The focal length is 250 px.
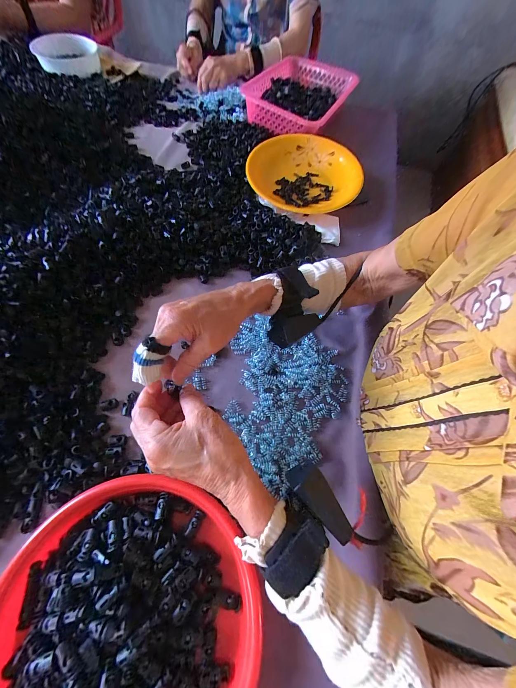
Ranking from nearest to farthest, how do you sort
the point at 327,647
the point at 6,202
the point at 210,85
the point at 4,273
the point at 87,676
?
the point at 327,647 < the point at 87,676 < the point at 4,273 < the point at 6,202 < the point at 210,85

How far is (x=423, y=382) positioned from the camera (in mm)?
236

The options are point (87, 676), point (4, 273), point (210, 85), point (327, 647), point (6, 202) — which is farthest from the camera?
point (210, 85)

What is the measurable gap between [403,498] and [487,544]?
0.072 metres

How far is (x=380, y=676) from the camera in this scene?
16.8cm

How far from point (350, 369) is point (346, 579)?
25.1 cm

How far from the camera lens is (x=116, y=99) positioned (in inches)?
25.56

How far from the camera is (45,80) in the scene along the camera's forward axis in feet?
2.075

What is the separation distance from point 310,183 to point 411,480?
60.1 centimetres

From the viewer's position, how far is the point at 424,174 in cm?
132.1

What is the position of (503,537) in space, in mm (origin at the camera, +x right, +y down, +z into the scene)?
(147, 116, 152)

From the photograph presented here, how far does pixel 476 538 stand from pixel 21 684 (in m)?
0.390

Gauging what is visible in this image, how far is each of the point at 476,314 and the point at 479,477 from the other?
11.6 centimetres

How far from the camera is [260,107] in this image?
1.964 ft

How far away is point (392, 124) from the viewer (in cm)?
75.9

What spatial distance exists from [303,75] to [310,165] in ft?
1.212

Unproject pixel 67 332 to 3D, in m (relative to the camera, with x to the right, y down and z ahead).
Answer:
(-0.267, -0.016, 0.354)

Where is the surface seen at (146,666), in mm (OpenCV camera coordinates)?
(-101, 291, 228)

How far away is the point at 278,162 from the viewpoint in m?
0.581

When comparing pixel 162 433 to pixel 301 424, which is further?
pixel 301 424

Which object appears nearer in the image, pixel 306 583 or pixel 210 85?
pixel 306 583

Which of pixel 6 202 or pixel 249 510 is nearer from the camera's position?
pixel 249 510

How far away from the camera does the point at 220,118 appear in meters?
0.660
